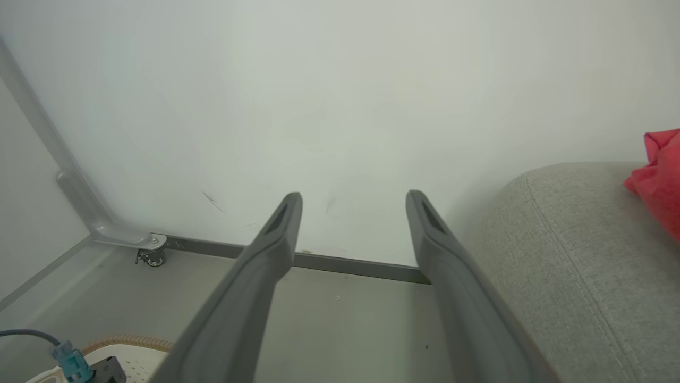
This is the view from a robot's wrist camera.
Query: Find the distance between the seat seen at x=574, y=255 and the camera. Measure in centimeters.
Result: 19.9cm
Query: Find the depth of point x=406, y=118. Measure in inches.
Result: 14.7in
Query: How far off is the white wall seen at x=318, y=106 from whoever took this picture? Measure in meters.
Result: 0.394m
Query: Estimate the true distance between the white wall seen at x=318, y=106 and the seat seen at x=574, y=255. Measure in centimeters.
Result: 33.8cm
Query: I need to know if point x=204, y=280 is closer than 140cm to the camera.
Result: yes
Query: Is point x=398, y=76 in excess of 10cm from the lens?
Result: yes
